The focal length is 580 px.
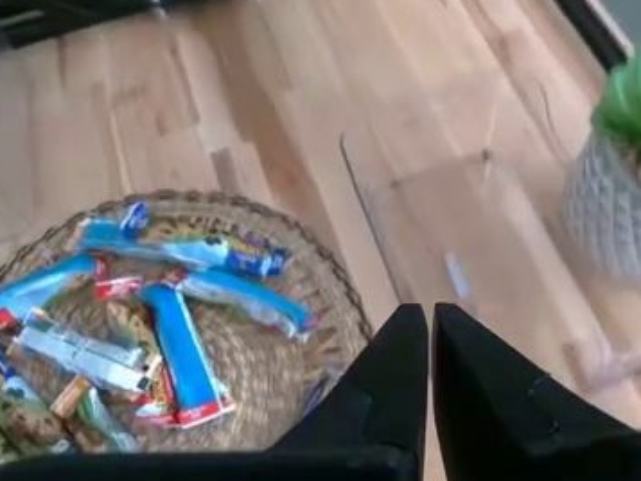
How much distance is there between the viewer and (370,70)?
60.8 centimetres

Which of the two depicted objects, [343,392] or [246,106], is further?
[246,106]

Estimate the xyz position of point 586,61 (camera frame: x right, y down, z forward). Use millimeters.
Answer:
(278, -187, 583)

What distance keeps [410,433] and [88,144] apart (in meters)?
0.608

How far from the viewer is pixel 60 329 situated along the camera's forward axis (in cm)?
49.5

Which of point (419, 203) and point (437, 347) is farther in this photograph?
point (419, 203)

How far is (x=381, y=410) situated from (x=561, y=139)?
0.544 m

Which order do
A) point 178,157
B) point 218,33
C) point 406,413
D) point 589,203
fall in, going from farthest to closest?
point 218,33 → point 178,157 → point 589,203 → point 406,413

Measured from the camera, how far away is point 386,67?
23.93 inches

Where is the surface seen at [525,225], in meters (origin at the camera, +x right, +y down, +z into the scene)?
(0.185, -0.014, 0.514)

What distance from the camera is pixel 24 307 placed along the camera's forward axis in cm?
51.2

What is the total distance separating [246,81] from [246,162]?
4.00 inches

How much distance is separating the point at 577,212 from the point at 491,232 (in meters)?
0.077

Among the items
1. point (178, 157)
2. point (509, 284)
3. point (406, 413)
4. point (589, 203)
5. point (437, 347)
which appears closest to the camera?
point (406, 413)

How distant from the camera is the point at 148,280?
0.514 m

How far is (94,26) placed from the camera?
68.0 cm

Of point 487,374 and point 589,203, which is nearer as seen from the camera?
point 487,374

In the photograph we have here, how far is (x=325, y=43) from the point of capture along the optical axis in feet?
2.068

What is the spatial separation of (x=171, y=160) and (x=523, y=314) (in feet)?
1.190

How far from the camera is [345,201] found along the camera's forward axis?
54.5cm

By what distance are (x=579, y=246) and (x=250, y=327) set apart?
0.294m

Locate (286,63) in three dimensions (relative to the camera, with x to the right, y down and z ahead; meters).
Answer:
(-0.035, -0.190, 0.625)

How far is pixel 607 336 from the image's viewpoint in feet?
1.519
